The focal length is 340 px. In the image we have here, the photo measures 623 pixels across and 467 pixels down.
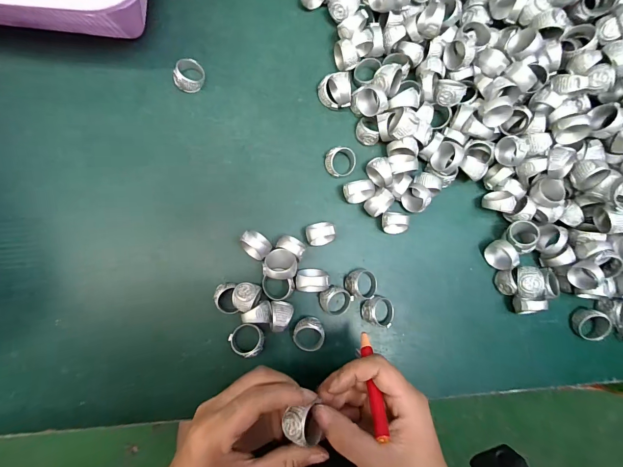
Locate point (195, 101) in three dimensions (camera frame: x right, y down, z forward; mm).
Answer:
(-101, -115, 294)

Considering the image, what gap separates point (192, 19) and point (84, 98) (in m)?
0.12

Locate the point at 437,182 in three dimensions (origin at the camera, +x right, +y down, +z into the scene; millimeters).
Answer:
(108, -44, 288)

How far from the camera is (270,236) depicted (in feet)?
0.94

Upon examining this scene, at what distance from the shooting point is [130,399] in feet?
0.87

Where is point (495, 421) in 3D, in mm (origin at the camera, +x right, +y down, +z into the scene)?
(548, 560, 1006)

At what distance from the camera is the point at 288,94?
12.01 inches

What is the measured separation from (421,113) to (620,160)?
0.550ft

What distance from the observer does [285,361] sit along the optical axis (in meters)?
0.28

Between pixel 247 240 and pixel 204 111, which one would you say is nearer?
pixel 247 240

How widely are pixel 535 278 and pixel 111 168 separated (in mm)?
367

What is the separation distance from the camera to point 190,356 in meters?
0.27

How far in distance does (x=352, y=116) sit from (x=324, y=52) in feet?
0.21

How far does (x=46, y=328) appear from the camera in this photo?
268 mm

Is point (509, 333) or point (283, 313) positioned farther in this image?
point (509, 333)

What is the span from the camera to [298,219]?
294 millimetres

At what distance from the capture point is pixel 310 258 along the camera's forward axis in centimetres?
28.9

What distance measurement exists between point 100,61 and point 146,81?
45 millimetres

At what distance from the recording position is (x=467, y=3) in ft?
1.02

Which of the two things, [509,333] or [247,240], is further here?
[509,333]

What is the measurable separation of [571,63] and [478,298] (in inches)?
8.41
